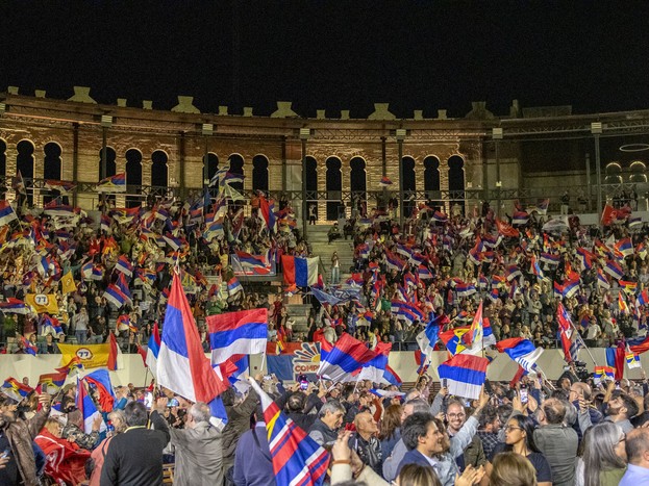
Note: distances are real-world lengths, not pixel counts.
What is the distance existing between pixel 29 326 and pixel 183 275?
6.02 meters

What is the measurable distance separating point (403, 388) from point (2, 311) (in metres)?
12.3

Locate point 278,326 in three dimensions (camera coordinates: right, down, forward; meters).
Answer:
(-1.50, 2.72, 31.09)

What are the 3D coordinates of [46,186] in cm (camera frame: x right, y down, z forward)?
(-1145, -232, 3927)

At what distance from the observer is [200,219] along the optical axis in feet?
123

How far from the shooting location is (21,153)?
45980 millimetres

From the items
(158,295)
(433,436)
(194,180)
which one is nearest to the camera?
(433,436)

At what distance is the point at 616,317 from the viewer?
32430mm

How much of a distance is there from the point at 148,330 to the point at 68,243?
547 centimetres

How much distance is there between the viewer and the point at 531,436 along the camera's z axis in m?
8.74

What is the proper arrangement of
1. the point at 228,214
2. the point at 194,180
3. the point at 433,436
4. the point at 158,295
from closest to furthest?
1. the point at 433,436
2. the point at 158,295
3. the point at 228,214
4. the point at 194,180

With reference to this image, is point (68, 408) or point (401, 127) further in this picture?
point (401, 127)

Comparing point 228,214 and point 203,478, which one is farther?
point 228,214

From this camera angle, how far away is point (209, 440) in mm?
10189

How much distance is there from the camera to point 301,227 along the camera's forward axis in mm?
43352

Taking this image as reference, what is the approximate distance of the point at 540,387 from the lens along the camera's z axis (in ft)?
68.2

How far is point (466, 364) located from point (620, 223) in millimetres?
27693

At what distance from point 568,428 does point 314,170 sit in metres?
39.4

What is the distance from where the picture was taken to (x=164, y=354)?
455 inches

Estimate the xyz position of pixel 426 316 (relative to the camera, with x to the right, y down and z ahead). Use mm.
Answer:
(3429, 2484, 31945)

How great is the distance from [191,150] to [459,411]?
3732 centimetres

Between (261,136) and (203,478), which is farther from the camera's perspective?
(261,136)

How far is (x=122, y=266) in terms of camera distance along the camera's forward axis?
31.5 m
